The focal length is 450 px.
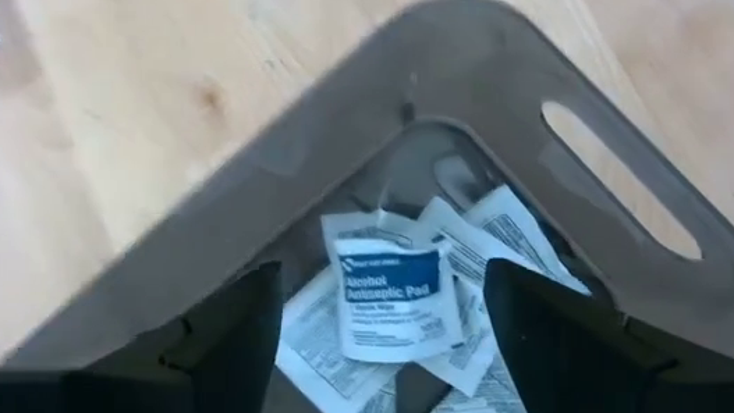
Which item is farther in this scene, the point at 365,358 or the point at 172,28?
the point at 172,28

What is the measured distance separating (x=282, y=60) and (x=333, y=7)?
0.032 m

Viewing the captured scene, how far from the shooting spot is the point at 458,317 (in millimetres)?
170

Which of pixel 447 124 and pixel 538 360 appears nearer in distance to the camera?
pixel 538 360

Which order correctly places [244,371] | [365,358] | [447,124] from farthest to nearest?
1. [447,124]
2. [365,358]
3. [244,371]

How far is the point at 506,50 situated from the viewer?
0.187 metres

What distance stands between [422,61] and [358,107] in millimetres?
33

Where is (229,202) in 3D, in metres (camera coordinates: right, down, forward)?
(-0.061, -0.002, 0.198)

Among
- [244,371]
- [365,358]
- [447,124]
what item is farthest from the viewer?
[447,124]

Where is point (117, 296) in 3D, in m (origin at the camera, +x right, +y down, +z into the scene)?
(-0.114, 0.042, 0.202)

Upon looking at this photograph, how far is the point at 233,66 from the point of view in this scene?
0.200 metres

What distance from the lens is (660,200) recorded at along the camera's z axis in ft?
0.583

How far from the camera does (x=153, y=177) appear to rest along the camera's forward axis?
7.97 inches

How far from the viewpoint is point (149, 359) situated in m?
0.059

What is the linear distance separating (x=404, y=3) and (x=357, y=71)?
35 mm

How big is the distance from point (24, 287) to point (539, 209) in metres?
0.236

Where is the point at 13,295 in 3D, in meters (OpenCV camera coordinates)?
(-0.170, 0.043, 0.208)

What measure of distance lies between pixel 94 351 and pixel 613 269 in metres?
0.225

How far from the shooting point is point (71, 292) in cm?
20.5

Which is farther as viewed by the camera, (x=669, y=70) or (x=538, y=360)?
(x=669, y=70)

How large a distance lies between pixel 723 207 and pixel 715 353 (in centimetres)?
13.9

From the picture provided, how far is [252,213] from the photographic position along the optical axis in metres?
0.196

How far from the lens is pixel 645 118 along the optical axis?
0.180 meters
